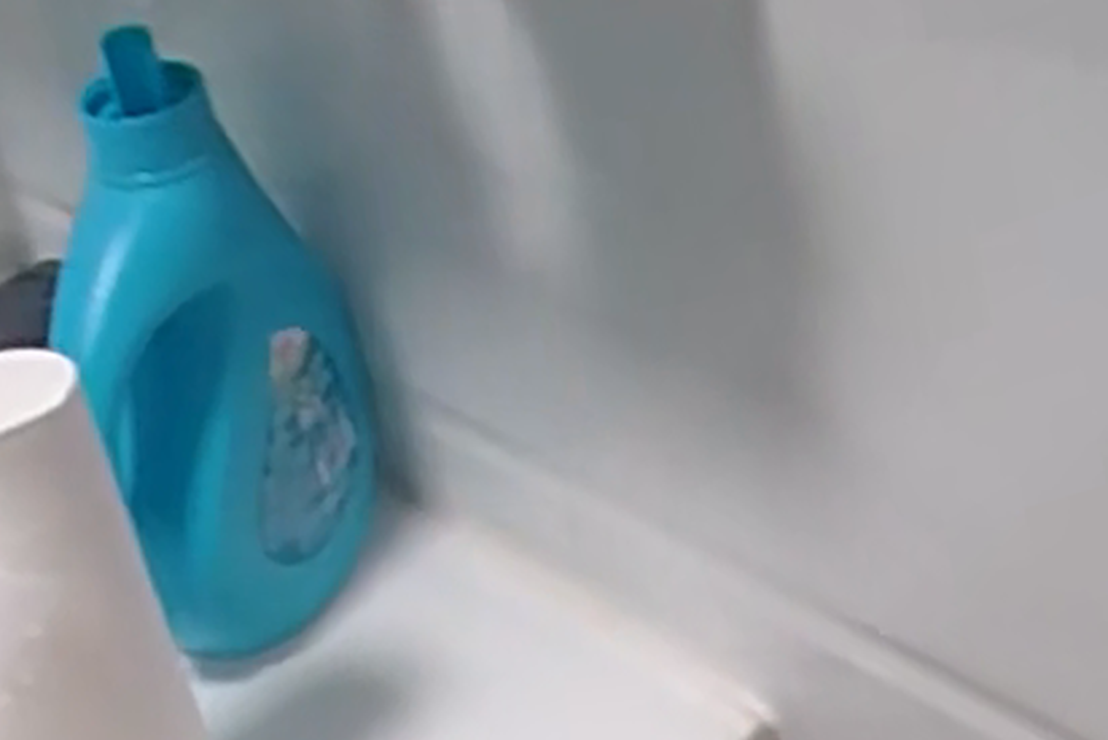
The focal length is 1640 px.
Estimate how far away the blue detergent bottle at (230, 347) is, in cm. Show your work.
Endpoints: (103, 38), (337, 594)
Actual size ≈ 22.5 cm
Size in the image = √((337 − 103)² + (594 − 38)²) = 603 px
Depth = focal length × actual size ÷ size in the image = 1640 × 22.5 ÷ 603 = 61.2 cm
